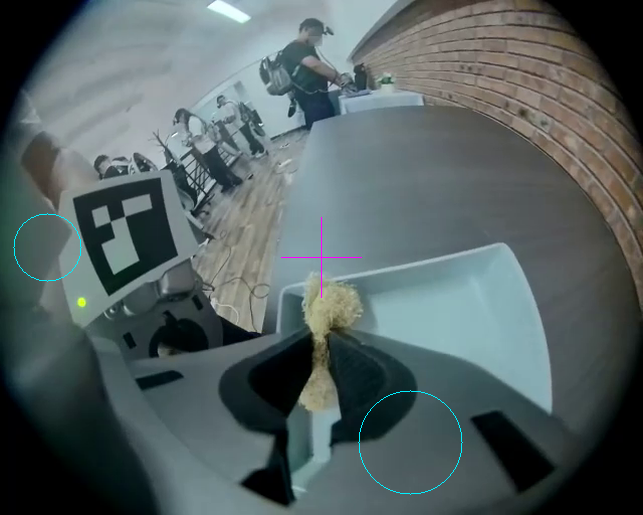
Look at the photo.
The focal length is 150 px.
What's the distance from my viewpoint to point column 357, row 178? 237 mm
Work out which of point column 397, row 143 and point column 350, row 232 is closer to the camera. point column 350, row 232
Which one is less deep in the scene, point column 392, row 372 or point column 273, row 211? point column 392, row 372
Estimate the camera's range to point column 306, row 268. 174 mm
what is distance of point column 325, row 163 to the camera 300 mm
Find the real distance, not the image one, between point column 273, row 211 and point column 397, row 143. 1468 mm
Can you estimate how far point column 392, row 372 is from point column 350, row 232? 151 mm
